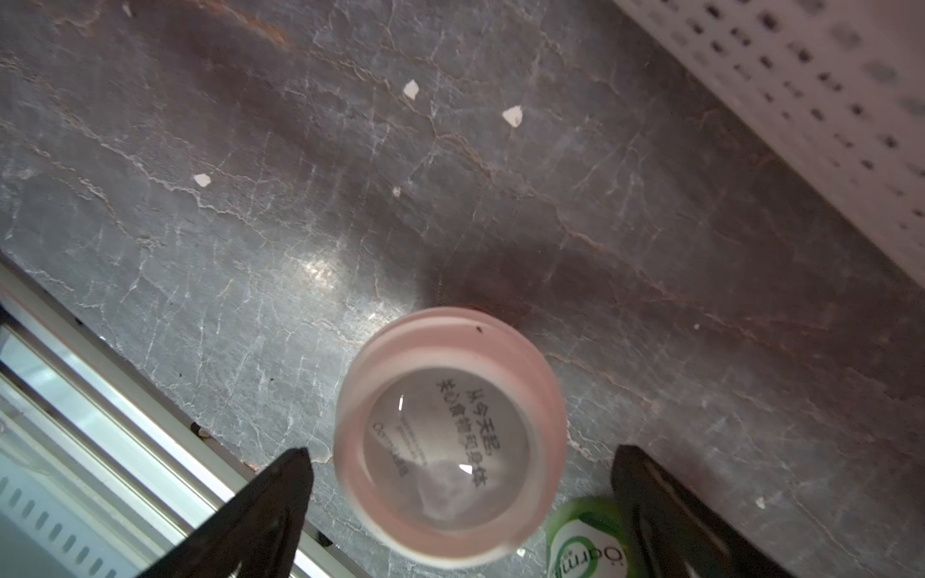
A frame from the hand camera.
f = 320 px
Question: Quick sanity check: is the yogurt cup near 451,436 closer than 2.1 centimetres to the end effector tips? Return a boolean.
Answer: True

